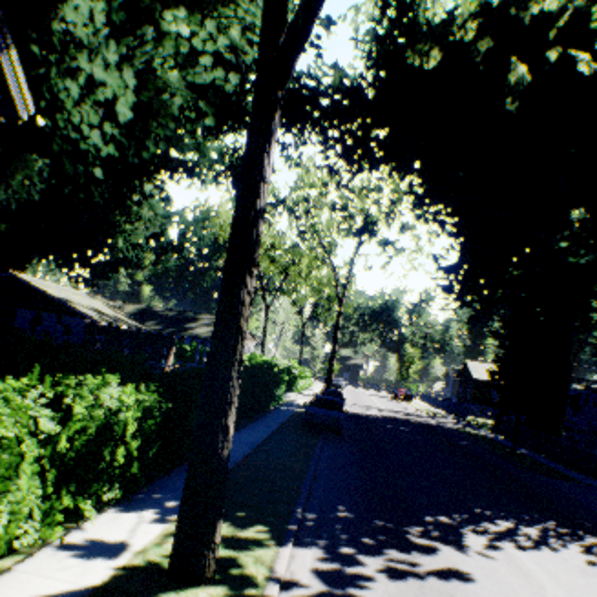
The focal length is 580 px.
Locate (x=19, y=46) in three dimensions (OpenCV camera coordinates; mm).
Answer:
(-6793, -5937, 14962)

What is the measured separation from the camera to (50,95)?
1511 cm

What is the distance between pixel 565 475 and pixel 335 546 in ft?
62.0

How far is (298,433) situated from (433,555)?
14.3 m

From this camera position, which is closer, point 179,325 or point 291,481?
point 291,481

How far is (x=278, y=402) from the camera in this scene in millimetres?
38242

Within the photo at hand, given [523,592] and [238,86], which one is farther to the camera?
[238,86]

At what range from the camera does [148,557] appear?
7718 mm

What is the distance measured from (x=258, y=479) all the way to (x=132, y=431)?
4.78 meters

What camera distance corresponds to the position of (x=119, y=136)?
49.6 feet

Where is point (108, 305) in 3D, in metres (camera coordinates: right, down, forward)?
(-15.41, 0.87, 47.04)

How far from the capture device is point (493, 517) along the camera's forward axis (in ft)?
47.6

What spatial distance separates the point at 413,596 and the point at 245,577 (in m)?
2.60

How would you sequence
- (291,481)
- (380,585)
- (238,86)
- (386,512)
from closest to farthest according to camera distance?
(380,585)
(386,512)
(291,481)
(238,86)

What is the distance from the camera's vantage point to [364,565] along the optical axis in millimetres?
9251

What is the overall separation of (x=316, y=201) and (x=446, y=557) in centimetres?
4722

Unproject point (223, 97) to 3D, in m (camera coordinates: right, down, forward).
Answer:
(-3.90, -9.89, 31.47)

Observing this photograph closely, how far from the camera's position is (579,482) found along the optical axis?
927 inches

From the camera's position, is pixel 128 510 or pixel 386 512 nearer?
pixel 128 510

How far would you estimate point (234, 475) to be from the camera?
1402cm

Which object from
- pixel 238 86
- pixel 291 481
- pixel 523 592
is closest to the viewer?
pixel 523 592

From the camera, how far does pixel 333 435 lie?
26814mm

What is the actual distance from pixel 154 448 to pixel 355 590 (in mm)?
5168
